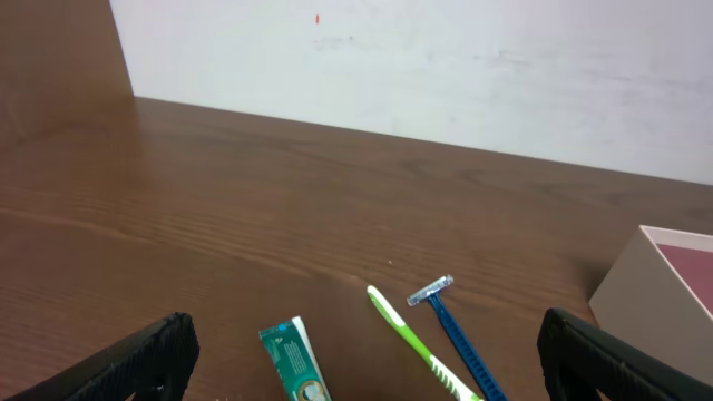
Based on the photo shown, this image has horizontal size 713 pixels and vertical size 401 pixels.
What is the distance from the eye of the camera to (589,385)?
7.1 centimetres

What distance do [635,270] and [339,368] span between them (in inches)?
9.28

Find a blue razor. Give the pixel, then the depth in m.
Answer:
(451, 328), 0.289 m

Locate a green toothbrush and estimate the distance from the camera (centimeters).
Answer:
(419, 351), 26.9 centimeters

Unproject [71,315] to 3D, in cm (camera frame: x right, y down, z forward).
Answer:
(-22.3, 8.9, 27.7)

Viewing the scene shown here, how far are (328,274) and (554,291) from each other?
0.704 ft

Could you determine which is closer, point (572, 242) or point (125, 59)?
point (572, 242)

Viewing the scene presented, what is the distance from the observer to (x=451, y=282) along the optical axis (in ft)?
1.100

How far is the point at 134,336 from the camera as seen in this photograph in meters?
0.078

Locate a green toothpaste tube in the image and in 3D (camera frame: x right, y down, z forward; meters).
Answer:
(295, 359), at (-0.044, 0.108, 0.248)

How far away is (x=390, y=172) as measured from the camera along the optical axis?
50.9 centimetres

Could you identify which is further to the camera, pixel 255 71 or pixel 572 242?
pixel 255 71

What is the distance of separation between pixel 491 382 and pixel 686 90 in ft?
1.694

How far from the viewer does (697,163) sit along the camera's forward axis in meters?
0.545

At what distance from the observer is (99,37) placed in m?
0.581

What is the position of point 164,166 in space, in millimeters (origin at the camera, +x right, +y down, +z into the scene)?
(-257, -46, 475)

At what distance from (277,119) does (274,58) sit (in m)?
0.102

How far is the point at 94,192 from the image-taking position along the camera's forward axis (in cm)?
41.5

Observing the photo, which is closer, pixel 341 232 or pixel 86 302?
pixel 86 302

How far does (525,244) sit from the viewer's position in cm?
39.8
